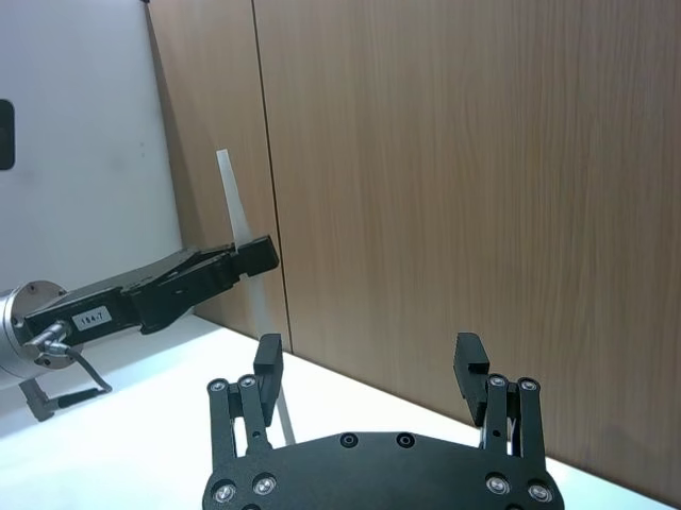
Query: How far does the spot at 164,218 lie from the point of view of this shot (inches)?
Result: 34.9in
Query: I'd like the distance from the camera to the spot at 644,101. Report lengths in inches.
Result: 12.1in
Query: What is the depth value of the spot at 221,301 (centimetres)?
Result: 85.0cm
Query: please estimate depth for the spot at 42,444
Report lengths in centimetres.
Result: 53.2cm
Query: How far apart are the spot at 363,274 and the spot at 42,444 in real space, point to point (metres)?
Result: 0.468m
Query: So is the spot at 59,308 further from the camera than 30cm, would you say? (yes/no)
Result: no
